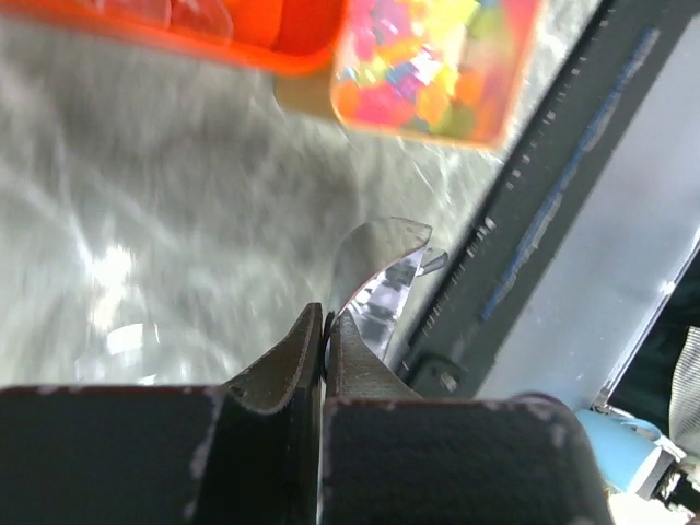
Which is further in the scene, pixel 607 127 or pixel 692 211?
pixel 692 211

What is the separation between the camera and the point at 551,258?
41.4 cm

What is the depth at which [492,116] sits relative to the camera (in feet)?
0.780

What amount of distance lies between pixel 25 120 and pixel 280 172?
105mm

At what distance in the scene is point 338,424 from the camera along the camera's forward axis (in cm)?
3.2

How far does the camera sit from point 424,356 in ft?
1.154

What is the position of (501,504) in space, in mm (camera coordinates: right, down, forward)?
(10, 16, 29)

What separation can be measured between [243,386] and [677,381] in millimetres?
1021

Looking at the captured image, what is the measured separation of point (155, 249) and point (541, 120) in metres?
0.292

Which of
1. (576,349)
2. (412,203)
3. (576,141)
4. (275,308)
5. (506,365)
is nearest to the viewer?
(275,308)

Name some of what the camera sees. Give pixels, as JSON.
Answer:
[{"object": "scoop", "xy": [383, 273]}]

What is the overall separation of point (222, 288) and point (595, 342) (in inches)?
21.81

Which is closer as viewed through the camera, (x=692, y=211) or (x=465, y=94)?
(x=465, y=94)

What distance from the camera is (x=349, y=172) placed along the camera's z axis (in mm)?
244

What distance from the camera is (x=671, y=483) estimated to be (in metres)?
0.812

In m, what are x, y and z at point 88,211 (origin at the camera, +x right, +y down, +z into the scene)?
(-0.108, -0.022, 0.175)

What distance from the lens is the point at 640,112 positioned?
1.341 ft

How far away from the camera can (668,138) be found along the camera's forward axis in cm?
47.2
